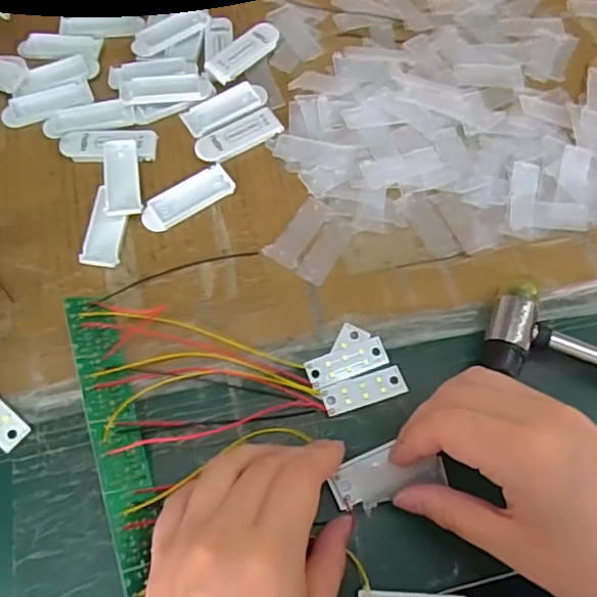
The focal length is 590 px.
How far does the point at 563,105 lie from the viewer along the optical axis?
40.2 cm

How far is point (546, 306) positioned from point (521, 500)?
0.154 metres

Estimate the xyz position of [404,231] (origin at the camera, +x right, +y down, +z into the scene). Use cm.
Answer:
(6.5, -4.1, 36.4)

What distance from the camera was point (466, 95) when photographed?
0.391 metres

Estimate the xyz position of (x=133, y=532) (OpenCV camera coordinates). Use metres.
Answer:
(-0.076, 0.108, 0.274)

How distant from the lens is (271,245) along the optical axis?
353 mm

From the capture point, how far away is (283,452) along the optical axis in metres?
0.267

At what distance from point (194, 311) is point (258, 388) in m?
0.058

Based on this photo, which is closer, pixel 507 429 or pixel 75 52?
pixel 507 429

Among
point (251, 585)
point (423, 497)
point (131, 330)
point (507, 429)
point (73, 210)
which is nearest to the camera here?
point (251, 585)

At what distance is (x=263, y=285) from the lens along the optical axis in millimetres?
346

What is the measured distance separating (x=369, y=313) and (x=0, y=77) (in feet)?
0.936

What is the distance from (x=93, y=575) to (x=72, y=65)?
31.6 cm

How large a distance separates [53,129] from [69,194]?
0.157 ft

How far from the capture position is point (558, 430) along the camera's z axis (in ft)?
0.760

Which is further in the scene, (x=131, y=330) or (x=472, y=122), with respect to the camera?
(x=472, y=122)

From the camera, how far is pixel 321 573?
10.06 inches

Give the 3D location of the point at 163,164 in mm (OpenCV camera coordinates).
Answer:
(-85, -84, 372)

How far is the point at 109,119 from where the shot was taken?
0.379 m

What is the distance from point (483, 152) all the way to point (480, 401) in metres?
0.184

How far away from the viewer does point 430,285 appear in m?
0.348

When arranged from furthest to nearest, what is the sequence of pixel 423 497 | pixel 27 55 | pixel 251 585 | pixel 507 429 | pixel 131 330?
pixel 27 55 > pixel 131 330 > pixel 423 497 > pixel 507 429 > pixel 251 585

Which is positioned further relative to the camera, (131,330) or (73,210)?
(73,210)
